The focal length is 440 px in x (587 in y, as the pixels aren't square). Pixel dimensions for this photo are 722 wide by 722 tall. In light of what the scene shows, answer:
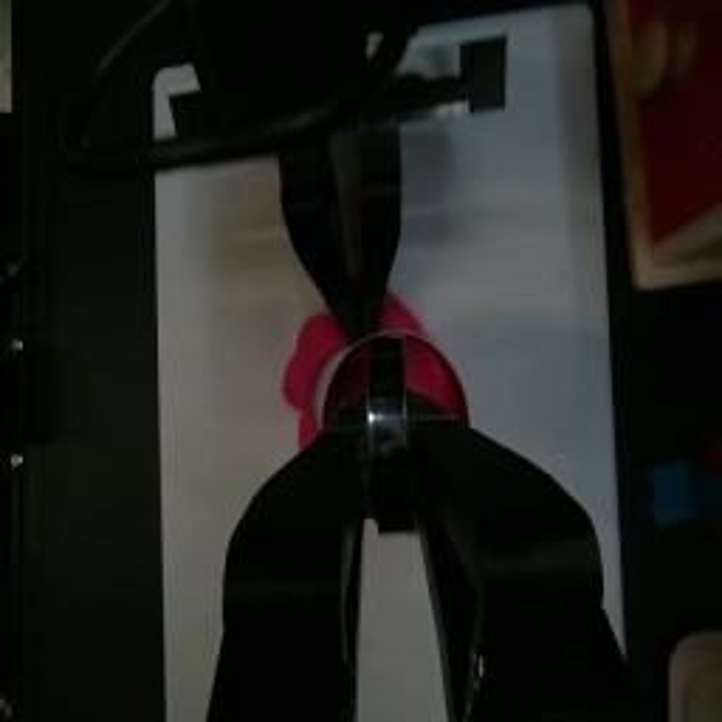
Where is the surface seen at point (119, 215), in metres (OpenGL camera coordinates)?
(-0.156, 0.070, -0.283)

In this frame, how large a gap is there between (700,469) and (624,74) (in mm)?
163

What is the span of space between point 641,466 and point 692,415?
0.03m

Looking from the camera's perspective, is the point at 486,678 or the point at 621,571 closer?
the point at 486,678

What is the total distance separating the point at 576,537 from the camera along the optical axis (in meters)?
0.07

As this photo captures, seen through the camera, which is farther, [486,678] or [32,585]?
[32,585]

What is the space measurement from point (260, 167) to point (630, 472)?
24.9 cm

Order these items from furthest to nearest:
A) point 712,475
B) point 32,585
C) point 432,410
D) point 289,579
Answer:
point 32,585 > point 712,475 > point 432,410 > point 289,579

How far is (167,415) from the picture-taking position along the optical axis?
27.4 centimetres

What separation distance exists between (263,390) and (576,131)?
0.21 m

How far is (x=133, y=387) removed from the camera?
0.28 metres

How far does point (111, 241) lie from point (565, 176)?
0.28 metres

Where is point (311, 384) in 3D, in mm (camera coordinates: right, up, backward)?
(-29, -11, -261)

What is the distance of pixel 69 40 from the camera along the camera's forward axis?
0.958 feet

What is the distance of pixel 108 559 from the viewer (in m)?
0.28

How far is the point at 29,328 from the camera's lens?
0.29m

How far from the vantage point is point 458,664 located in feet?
0.32

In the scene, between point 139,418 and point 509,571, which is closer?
point 509,571

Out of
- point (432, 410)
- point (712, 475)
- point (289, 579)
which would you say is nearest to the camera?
point (289, 579)

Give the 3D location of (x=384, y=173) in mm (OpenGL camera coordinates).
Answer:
(11, 62, -195)

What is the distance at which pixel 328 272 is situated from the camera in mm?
223

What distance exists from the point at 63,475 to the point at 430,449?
0.913ft

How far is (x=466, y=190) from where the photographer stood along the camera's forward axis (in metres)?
0.25
